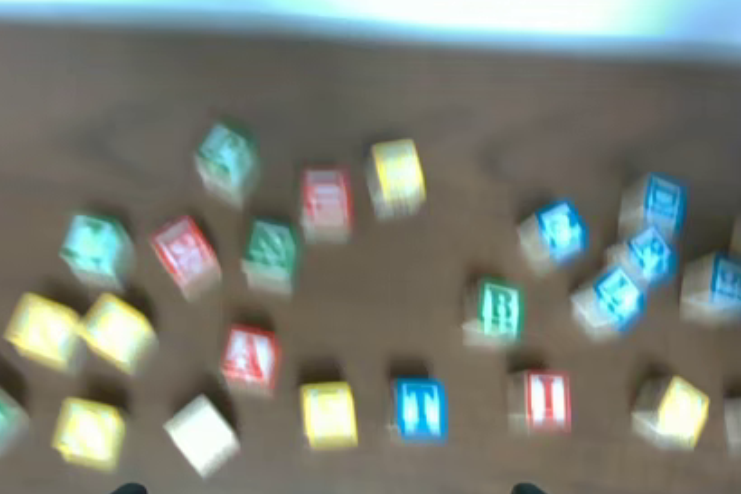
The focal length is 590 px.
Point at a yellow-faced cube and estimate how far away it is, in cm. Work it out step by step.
Pixel: (91, 424)
Edges: (58, 426), (121, 442)
Apparent span = √((121 − 58)² + (442 − 426)²) = 65 px
True span ≈ 3.6 cm
Distance = focal length × true span / apparent span = 590 × 3.6 / 65 = 32.7 cm
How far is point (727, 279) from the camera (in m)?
0.41
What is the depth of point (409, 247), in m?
0.41
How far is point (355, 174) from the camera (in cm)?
42.0
